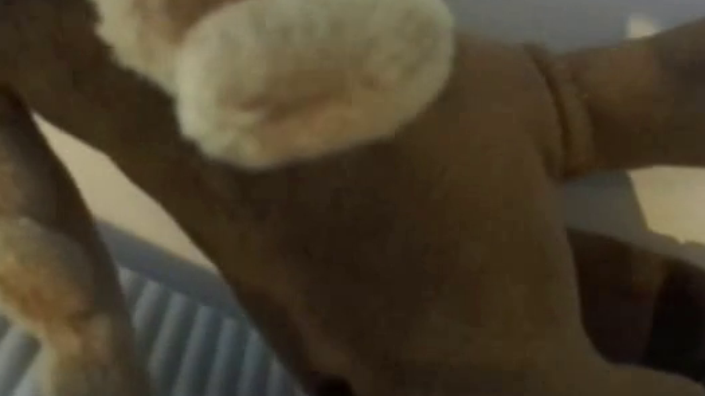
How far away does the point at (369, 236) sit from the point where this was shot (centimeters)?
12.2 centimeters.
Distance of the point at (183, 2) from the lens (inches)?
4.2 inches.
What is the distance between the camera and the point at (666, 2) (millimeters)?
187 millimeters.
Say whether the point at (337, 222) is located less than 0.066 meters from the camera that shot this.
No.
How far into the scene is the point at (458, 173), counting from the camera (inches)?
4.9 inches.
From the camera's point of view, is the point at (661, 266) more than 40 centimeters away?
No.
